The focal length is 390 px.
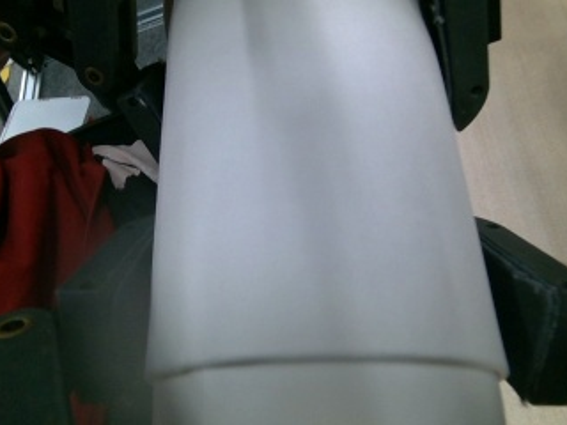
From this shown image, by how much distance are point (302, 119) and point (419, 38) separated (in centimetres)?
3.1

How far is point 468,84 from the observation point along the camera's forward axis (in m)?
0.095

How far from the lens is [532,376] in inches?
2.72

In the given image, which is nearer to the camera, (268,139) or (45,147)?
(268,139)

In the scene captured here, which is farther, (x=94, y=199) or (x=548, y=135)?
(x=94, y=199)

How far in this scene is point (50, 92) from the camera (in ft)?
4.030

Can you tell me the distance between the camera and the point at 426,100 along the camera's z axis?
7.1 centimetres

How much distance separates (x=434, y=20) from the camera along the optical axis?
80 millimetres

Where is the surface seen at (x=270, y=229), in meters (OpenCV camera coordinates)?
(-0.002, 0.003, 0.060)

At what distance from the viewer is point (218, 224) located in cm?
6.1

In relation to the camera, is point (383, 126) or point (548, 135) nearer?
point (383, 126)

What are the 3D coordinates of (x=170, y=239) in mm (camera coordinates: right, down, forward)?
(-19, 5, 65)

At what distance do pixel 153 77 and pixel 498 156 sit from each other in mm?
140

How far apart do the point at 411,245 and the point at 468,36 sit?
49 mm

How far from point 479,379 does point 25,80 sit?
1.585m

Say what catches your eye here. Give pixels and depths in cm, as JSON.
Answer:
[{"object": "cup", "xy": [312, 193], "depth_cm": 6.1}]

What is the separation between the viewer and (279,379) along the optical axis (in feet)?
0.175

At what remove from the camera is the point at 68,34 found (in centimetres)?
9.6
